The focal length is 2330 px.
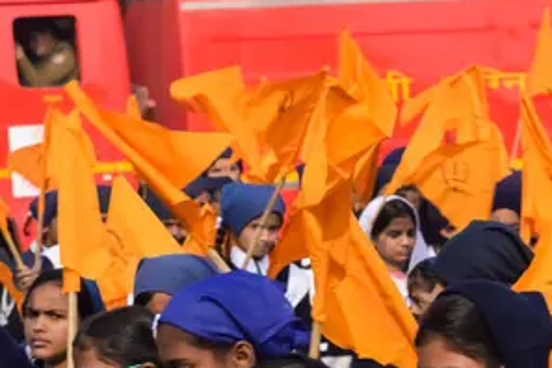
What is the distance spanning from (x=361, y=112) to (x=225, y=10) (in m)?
6.90

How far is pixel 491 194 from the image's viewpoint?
10047 mm

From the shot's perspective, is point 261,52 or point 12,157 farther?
point 261,52

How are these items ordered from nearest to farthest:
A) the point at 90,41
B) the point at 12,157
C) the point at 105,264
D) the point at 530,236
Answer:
1. the point at 105,264
2. the point at 530,236
3. the point at 12,157
4. the point at 90,41

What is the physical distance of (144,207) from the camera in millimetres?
7241

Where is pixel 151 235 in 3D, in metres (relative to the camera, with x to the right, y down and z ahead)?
(-0.38, 0.16, 7.18)

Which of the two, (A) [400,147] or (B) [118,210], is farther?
(A) [400,147]

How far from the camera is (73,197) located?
7249 mm

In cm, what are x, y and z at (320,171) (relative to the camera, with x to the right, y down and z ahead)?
(12, -3, 646)

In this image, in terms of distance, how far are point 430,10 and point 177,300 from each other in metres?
9.93

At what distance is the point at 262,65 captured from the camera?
13.9m

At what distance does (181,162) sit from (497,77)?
7014 mm

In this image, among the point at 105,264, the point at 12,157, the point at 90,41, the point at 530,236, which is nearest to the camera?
the point at 105,264

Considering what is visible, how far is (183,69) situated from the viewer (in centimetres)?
1379

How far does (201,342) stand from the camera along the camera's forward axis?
440 centimetres

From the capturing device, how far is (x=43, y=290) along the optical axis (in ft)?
20.9

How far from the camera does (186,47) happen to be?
45.3 ft

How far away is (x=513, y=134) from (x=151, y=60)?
228 centimetres

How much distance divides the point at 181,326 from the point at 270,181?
196 inches

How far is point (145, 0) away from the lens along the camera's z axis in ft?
47.3

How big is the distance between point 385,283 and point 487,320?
2.08 m

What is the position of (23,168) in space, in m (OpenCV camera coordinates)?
(-1.13, -0.07, 10.45)

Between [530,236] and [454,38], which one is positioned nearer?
[530,236]
